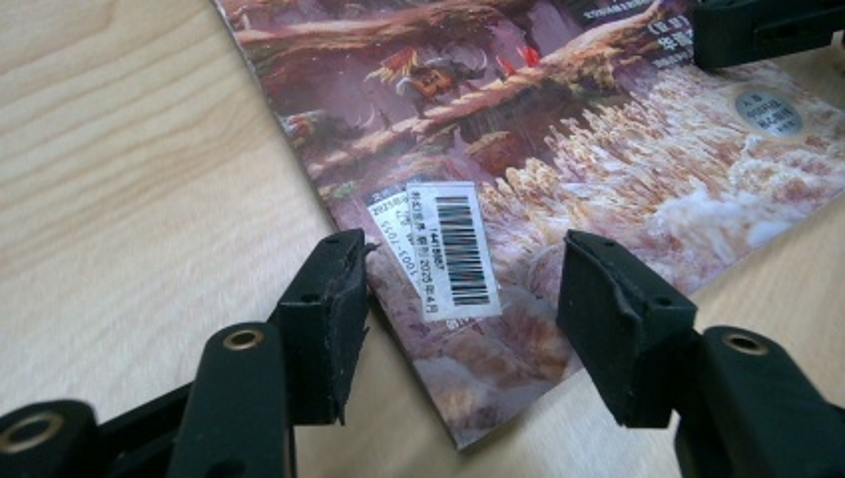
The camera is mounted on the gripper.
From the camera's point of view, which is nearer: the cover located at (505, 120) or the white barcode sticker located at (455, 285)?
The white barcode sticker.

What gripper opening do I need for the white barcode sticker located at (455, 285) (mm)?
17 mm.

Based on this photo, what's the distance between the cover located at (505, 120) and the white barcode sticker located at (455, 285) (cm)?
6.3 cm.

